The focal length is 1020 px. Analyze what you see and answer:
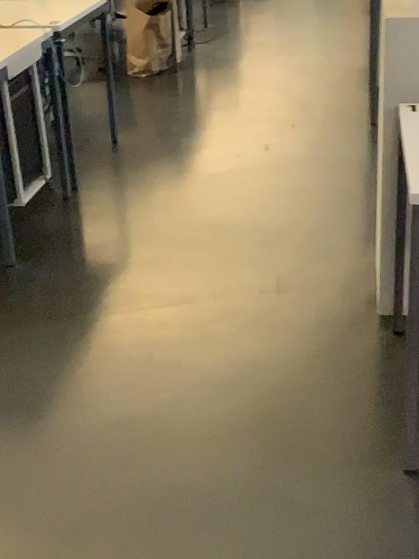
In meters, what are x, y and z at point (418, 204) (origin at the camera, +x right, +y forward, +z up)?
(0.47, 2.27, 0.17)

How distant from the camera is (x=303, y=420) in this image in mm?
2773

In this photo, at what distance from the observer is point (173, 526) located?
238 cm

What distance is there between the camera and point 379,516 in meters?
2.36

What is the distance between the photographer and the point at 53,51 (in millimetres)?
4579

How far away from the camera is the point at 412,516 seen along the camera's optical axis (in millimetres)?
2357

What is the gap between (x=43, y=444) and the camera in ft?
8.96

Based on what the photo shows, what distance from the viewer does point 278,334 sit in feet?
10.6

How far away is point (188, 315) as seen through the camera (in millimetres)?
3403

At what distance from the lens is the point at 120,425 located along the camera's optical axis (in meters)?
2.81
